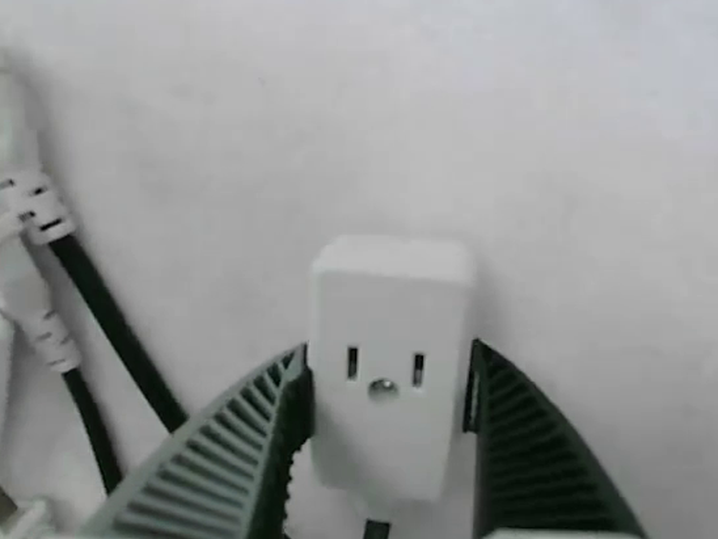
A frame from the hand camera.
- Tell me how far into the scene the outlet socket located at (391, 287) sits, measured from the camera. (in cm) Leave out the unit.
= 10.7
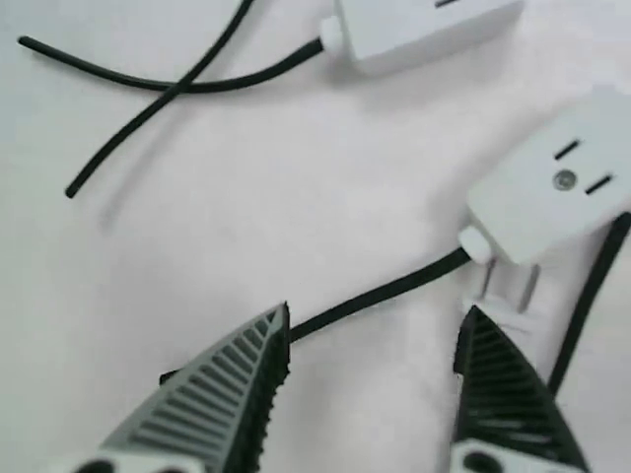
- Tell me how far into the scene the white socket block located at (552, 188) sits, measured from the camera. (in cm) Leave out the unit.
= 10.6
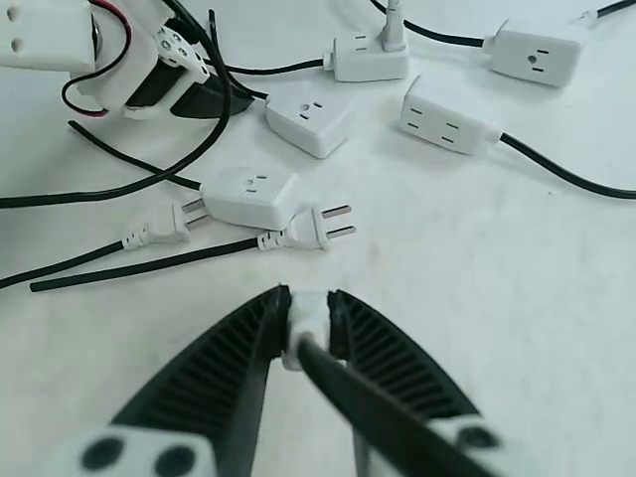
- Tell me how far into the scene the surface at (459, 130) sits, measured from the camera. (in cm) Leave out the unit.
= 24.0
